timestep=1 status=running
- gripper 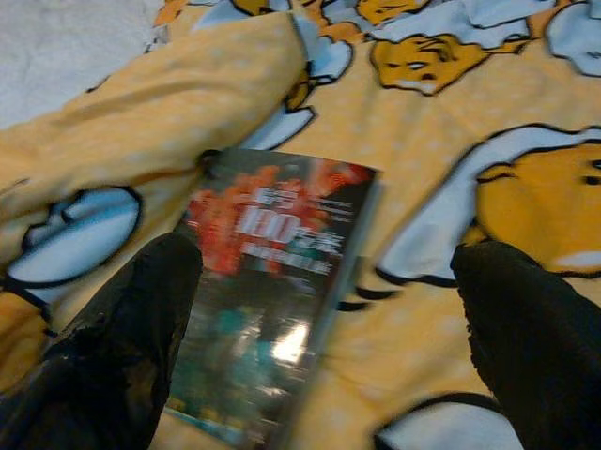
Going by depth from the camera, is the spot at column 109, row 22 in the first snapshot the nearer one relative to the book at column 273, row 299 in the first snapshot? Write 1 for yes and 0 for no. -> 0
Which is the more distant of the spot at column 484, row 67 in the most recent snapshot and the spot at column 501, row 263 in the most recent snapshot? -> The spot at column 484, row 67 in the most recent snapshot.
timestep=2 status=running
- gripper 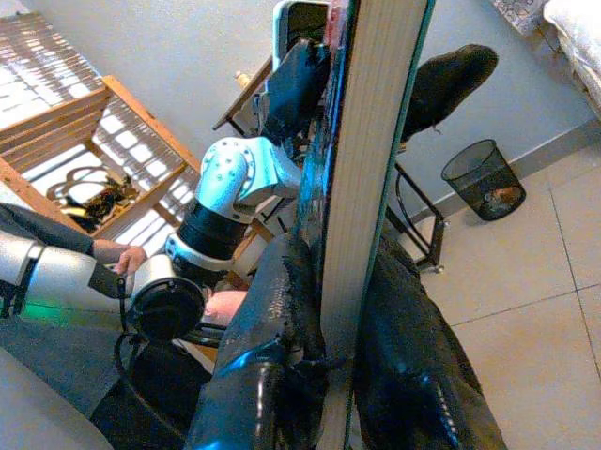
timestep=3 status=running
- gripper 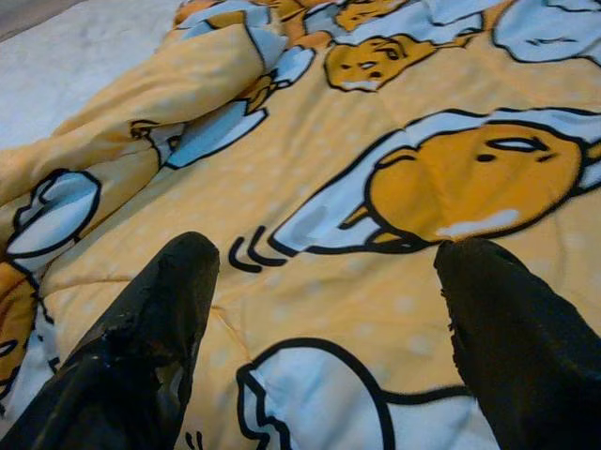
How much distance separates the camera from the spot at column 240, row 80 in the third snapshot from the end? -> 13.1 inches.
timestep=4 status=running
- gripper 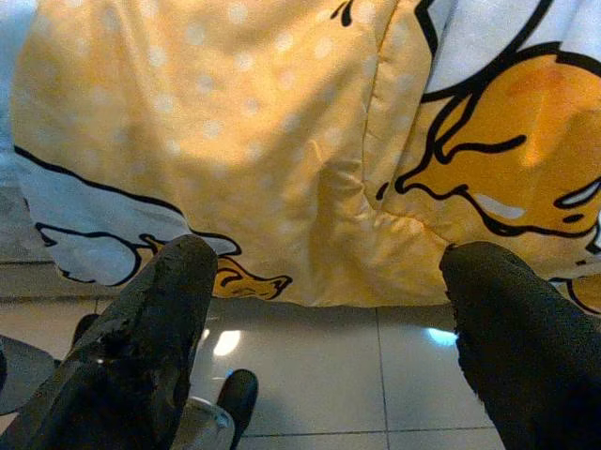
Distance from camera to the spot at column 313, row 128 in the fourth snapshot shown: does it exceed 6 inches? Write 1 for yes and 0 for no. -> 1
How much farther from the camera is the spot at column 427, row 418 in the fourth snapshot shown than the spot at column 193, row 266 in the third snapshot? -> 22.4 inches.
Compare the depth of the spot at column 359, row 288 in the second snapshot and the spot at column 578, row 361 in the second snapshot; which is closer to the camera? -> The spot at column 359, row 288 in the second snapshot.
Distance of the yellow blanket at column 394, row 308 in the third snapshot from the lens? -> 8.2 inches.
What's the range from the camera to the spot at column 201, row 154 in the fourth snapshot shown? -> 9.4 inches.
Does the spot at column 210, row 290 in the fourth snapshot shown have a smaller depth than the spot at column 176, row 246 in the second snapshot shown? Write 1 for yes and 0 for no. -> 1
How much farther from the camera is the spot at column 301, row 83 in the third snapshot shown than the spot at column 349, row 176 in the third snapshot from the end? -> 14.0 inches.
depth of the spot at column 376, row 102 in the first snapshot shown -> 13.7 inches.
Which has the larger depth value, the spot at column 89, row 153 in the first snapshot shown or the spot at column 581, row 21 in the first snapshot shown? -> The spot at column 581, row 21 in the first snapshot shown.
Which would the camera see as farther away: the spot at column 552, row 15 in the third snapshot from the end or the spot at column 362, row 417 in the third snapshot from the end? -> The spot at column 552, row 15 in the third snapshot from the end.
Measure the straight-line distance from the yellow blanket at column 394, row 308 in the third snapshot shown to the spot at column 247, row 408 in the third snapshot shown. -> 3.9 inches.
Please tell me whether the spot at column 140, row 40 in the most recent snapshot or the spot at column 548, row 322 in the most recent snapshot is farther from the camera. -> The spot at column 140, row 40 in the most recent snapshot.
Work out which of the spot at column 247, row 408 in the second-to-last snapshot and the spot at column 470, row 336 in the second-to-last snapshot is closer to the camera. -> The spot at column 470, row 336 in the second-to-last snapshot.
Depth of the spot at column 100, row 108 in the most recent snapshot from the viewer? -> 9.2 inches.
